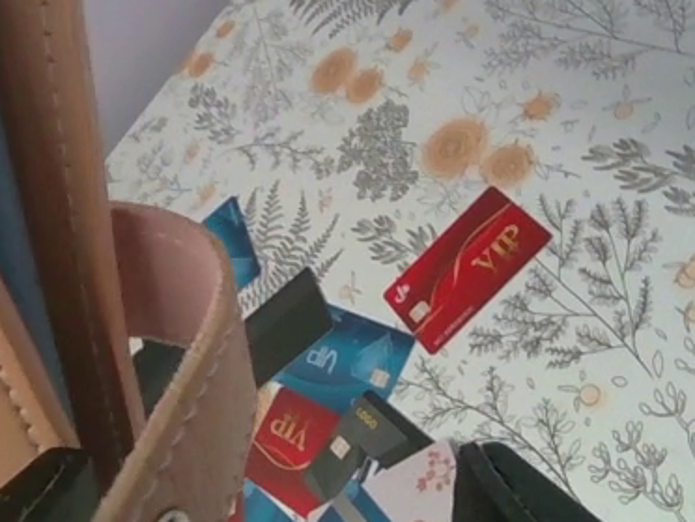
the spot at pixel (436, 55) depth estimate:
52.1 cm
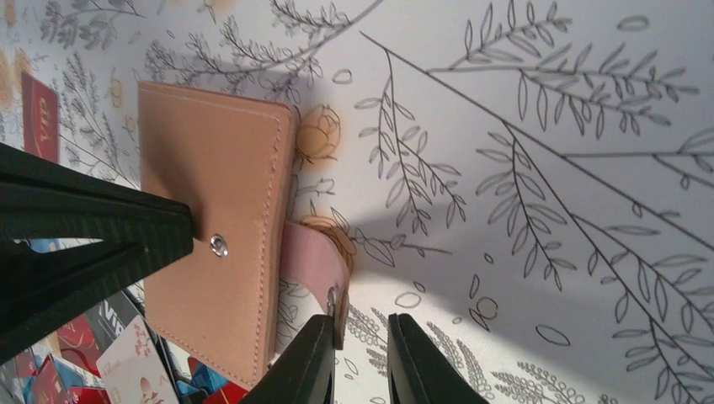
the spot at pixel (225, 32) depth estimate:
13.3 cm
